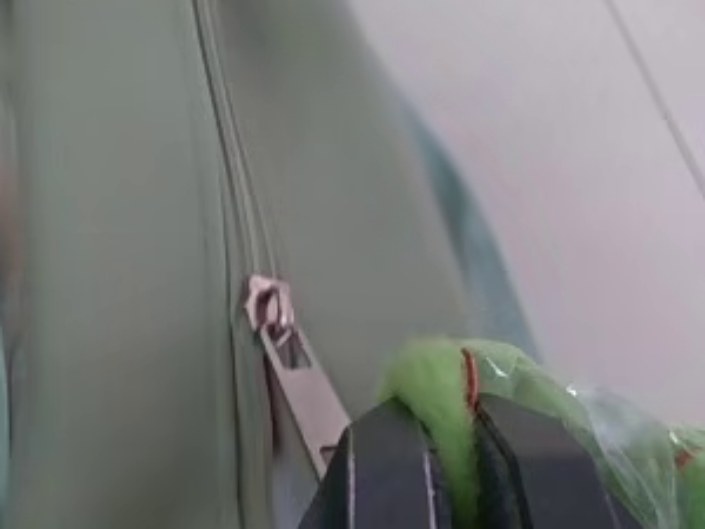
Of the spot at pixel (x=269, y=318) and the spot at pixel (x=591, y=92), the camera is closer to the spot at pixel (x=269, y=318).
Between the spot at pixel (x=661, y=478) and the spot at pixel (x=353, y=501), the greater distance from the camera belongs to the spot at pixel (x=661, y=478).
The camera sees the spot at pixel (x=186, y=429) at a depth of 121 mm.
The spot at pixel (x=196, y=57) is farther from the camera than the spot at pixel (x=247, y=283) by 28 mm.
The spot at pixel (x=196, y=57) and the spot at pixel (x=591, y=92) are 286 mm apart.
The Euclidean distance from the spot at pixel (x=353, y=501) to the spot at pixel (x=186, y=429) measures 55 mm.
